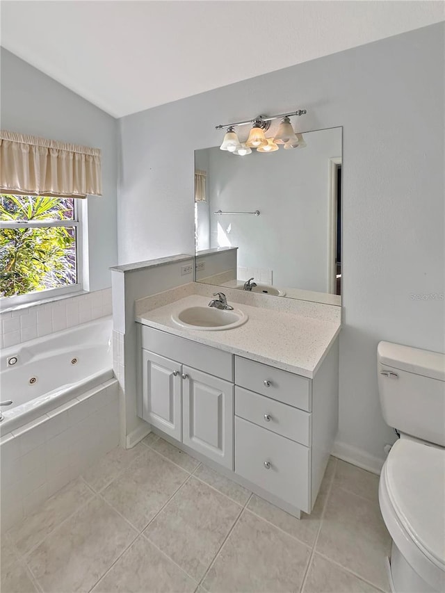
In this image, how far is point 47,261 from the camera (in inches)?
103

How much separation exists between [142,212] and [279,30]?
1.61 metres

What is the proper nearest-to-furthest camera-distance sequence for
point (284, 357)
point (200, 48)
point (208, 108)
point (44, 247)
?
point (284, 357)
point (200, 48)
point (208, 108)
point (44, 247)

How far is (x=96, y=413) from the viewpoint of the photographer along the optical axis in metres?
1.88

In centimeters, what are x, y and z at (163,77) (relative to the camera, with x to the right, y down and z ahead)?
(-39, -144, 209)

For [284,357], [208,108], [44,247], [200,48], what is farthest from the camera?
[44,247]

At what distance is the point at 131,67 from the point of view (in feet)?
6.72

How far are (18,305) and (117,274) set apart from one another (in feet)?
3.53

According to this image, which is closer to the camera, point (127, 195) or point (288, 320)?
point (288, 320)

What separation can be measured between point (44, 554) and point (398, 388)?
1.76 meters

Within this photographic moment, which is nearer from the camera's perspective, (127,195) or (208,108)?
(208,108)

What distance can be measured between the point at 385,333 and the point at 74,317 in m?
2.35

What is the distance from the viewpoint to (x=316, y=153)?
5.85 ft

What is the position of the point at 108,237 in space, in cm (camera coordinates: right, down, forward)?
(-104, -54, 289)

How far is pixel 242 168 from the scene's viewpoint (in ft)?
6.86

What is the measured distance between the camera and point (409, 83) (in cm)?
149

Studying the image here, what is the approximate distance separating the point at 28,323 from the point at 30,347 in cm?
20

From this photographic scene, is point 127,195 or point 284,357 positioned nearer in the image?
point 284,357

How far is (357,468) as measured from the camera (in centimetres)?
185

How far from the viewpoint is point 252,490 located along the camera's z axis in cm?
170

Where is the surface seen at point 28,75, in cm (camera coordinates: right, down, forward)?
(-135, -153, 220)

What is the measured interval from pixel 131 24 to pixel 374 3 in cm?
121

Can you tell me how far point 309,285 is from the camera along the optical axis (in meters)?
1.93
